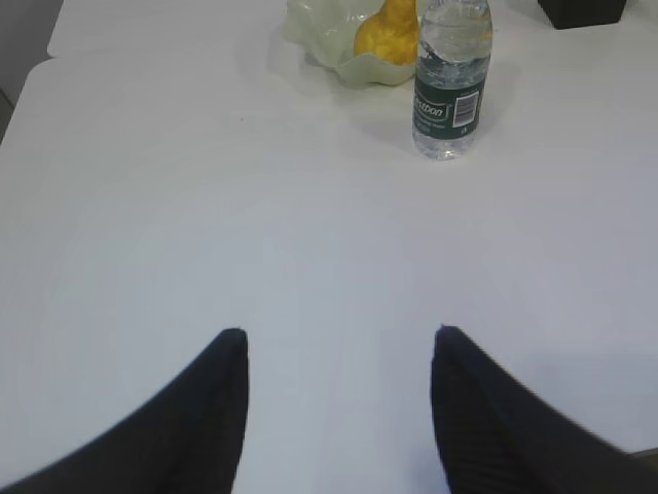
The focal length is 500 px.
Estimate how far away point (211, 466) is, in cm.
8.8
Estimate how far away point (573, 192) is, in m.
0.44
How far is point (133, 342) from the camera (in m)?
0.39
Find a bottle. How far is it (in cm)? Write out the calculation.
Pixel: (448, 83)
Edges: (416, 75), (484, 82)
Size in the image = sqrt((484 - 416)**2 + (82 - 75)**2) = 68 px
Actual size ~ 5.6 cm
Depth = focal length * actual size / size in the image = 500 * 5.6 / 68 = 41.2 cm
